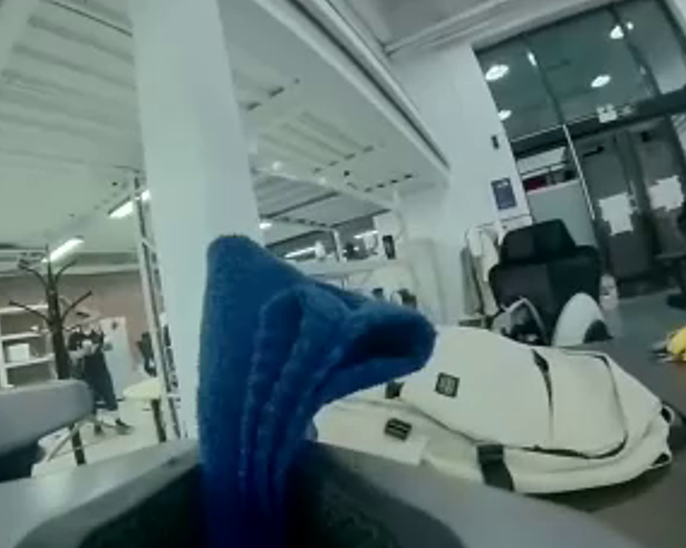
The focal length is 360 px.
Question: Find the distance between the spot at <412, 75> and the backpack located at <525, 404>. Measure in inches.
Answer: 258.7 inches

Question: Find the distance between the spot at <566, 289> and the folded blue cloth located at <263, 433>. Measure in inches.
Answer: 70.1 inches

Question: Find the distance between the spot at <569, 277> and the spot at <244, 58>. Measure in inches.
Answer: 87.6 inches

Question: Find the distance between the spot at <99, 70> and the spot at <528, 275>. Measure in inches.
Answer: 103.7 inches

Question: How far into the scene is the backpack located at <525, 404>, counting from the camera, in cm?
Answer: 45.5 centimetres

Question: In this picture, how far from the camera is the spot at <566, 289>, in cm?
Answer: 155.1 centimetres

